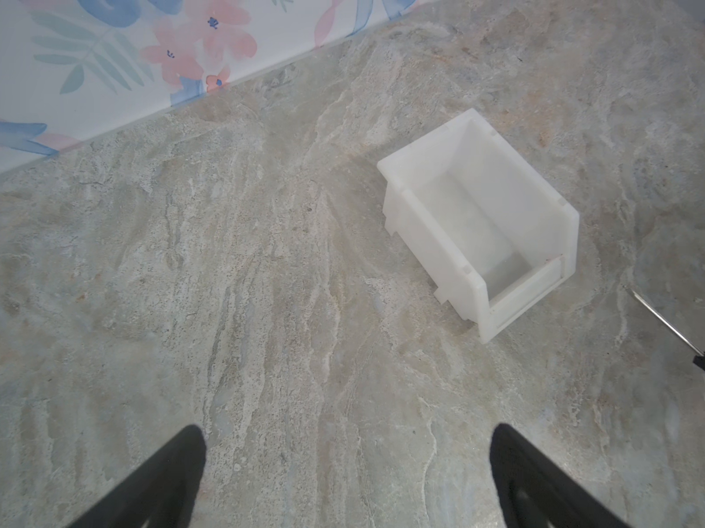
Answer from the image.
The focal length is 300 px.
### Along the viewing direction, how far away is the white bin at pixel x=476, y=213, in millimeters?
Approximately 335mm

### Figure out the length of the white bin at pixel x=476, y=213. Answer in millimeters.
Approximately 185mm

